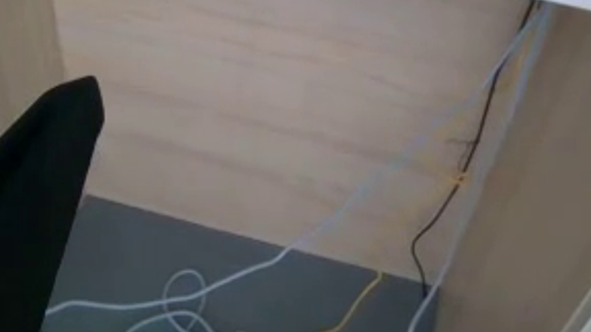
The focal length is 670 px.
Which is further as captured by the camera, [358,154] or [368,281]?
[368,281]

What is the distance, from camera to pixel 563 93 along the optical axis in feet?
2.392

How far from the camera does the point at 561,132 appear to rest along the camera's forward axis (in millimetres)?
706

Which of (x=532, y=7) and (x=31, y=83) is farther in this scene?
(x=31, y=83)

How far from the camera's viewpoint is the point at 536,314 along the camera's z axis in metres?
0.657

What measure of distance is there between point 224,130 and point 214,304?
33.7cm

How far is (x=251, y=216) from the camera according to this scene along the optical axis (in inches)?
51.05

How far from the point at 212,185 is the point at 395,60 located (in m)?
0.458

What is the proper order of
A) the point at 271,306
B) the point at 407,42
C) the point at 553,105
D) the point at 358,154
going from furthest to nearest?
1. the point at 271,306
2. the point at 358,154
3. the point at 407,42
4. the point at 553,105

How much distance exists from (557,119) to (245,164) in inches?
23.26

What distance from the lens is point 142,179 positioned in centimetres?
128.4

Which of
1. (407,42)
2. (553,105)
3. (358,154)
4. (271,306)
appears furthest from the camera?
(271,306)

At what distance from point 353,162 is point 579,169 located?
531mm

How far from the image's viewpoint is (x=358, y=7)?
0.905 metres

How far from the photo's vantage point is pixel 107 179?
4.293 ft

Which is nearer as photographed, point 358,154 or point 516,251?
point 516,251

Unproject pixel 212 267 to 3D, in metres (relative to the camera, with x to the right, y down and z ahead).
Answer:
(-0.154, 0.192, 1.302)

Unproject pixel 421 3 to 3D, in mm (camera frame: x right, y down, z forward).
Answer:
(169, -215, 878)

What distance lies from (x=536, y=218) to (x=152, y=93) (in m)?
0.648

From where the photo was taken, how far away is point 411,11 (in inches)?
35.12

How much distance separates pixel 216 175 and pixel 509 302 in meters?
0.621

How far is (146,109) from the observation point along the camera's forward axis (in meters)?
1.139

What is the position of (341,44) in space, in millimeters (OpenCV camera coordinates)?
(68, -174, 957)
